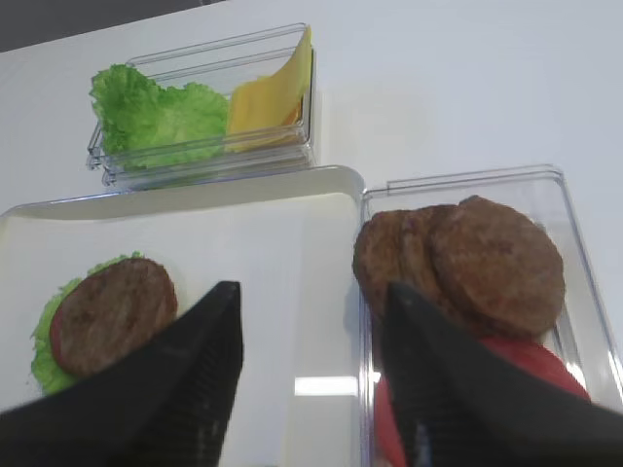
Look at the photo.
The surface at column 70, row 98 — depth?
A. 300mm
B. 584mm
B
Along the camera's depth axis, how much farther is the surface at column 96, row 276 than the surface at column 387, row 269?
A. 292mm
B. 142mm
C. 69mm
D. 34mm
C
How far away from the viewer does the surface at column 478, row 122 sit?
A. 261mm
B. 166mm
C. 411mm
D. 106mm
C
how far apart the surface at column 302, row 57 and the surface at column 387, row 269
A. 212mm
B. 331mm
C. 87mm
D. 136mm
A
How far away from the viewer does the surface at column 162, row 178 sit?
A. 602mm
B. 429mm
B
